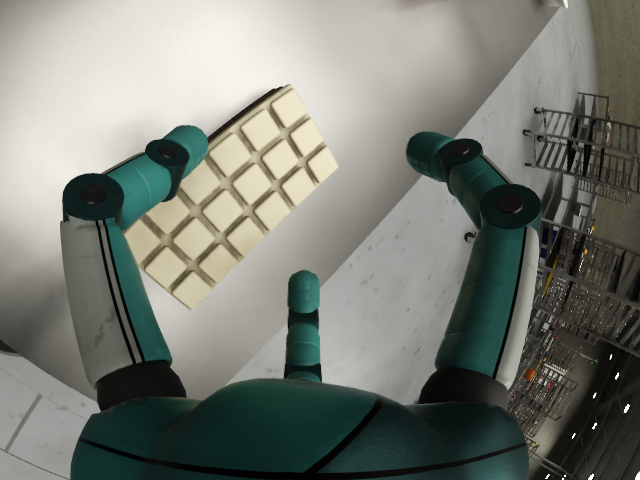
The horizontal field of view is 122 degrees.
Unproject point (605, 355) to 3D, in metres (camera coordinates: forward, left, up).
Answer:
(19.413, -29.825, -12.066)

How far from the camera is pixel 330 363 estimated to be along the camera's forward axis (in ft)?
5.708

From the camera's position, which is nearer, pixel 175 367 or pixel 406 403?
pixel 175 367

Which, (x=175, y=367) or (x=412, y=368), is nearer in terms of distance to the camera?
(x=175, y=367)

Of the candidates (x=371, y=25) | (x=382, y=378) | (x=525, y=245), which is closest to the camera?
(x=525, y=245)

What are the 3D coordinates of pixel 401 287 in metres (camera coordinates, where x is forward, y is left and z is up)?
(1.928, -0.542, -0.316)

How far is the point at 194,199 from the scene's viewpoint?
163mm

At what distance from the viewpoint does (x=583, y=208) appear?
32.656ft

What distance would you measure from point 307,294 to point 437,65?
30.8 cm

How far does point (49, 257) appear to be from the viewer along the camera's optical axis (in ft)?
0.460

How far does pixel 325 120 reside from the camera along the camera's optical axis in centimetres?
23.5

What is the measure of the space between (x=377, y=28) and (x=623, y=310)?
107.97 inches

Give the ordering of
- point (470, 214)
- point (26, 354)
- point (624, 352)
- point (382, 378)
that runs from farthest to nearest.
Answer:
point (624, 352) → point (382, 378) → point (26, 354) → point (470, 214)

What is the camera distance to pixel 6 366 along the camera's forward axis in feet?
2.112

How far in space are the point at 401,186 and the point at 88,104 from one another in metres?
0.295

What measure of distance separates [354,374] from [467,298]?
2.107 m

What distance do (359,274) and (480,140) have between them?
1497 mm

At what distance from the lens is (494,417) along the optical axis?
0.039 metres

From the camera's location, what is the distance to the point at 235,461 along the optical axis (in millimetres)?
22

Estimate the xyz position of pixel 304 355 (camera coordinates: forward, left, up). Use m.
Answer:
(0.143, 0.008, -0.058)

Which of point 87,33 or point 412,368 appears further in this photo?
point 412,368

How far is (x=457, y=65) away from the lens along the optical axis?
0.317 meters

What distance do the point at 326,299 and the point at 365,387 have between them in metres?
1.045
